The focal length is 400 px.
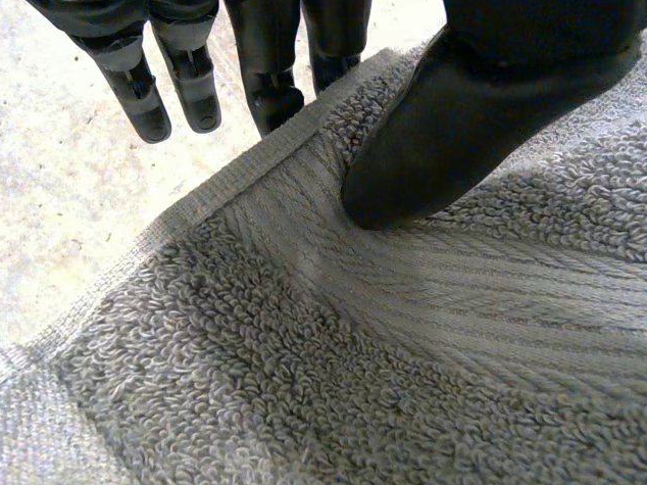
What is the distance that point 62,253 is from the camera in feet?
1.454

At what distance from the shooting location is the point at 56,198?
0.440 m

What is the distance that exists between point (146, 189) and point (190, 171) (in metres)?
0.057

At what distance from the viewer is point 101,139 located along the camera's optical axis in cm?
45.8

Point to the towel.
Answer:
(353, 354)

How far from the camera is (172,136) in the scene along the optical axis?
19.30 inches

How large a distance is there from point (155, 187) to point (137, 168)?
0.029 meters

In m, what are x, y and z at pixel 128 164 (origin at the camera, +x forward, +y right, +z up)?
(0.470, -0.230, 0.091)

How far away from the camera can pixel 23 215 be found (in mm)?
427

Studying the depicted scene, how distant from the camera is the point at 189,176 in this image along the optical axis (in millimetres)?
500

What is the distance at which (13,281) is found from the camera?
42.4 centimetres

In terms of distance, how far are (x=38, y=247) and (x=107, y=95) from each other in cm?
18.8

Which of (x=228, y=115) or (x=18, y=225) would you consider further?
(x=228, y=115)

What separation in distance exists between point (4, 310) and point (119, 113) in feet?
0.817

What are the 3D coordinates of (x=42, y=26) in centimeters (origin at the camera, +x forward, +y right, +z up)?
(43.2, -30.4, 23.5)

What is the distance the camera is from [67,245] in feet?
1.460
